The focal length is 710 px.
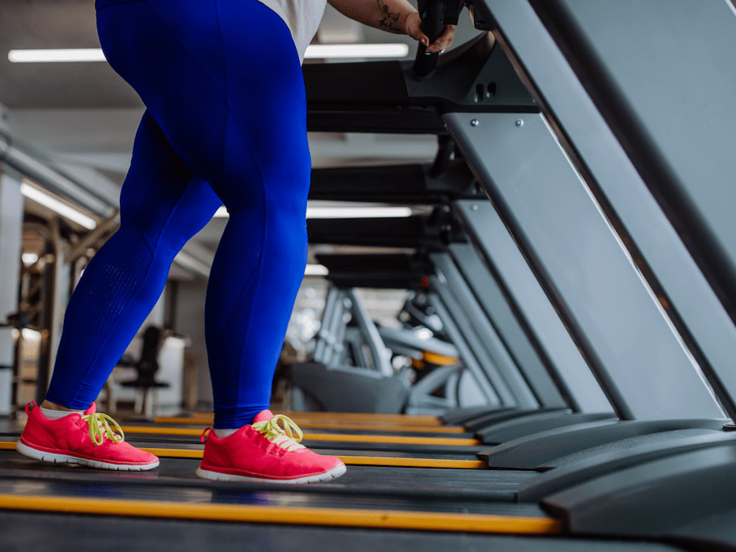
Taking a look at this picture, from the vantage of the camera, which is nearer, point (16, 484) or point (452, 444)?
point (16, 484)

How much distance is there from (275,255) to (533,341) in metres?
1.83

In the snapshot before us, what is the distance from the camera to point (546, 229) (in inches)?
86.3

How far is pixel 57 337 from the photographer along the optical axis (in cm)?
520

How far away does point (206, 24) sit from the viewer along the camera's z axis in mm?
1116

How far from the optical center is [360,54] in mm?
6370

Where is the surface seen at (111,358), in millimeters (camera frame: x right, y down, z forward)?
(-471, 151, 1289)

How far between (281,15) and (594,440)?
1198 mm

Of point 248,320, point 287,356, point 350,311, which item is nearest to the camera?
point 248,320

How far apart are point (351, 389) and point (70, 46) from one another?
408 cm

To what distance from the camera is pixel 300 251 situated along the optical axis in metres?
1.18

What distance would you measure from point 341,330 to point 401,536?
7175mm

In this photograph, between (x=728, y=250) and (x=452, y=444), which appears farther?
(x=452, y=444)

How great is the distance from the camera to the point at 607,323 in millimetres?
1998

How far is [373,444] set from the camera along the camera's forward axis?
96.2 inches

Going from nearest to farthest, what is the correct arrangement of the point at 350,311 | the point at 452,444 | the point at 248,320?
the point at 248,320, the point at 452,444, the point at 350,311

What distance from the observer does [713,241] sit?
0.89m

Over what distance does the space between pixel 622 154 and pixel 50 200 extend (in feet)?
31.4

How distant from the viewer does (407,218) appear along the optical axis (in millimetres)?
4824

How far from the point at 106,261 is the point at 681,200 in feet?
3.12

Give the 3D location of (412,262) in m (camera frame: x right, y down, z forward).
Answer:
(0.39, -0.11, 6.21)

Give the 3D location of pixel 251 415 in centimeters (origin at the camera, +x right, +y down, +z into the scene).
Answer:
(-19, 22, 113)

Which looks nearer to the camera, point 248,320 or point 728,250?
point 728,250
